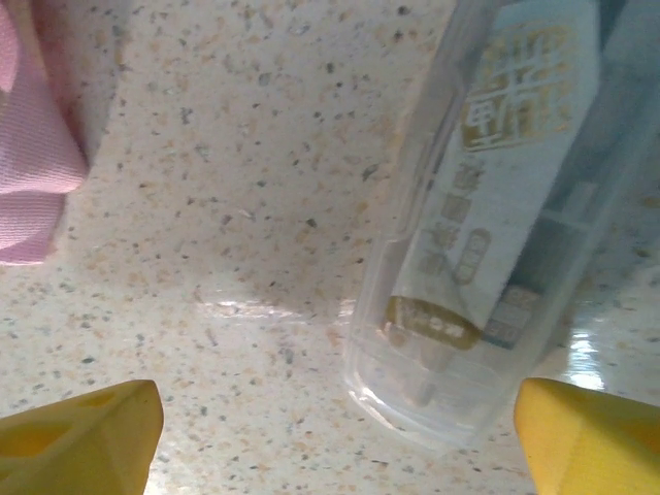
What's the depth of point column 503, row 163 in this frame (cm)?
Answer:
8.2 cm
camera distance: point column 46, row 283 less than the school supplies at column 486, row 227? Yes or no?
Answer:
no
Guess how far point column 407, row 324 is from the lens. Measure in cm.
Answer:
9.5 cm
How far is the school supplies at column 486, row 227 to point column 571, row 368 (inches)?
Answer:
2.0 in
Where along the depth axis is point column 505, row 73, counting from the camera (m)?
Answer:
0.078 m
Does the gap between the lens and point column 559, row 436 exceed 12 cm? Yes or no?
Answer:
no
